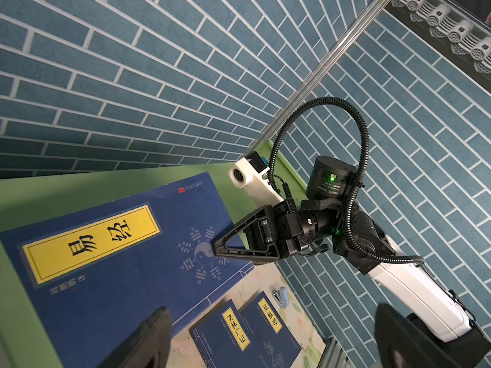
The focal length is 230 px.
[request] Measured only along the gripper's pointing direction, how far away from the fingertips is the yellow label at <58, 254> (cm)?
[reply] 7.8 centimetres
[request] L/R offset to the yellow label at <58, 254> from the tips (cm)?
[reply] 16.5 centimetres to the left
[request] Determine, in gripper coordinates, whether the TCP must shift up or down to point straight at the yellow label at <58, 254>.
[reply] down
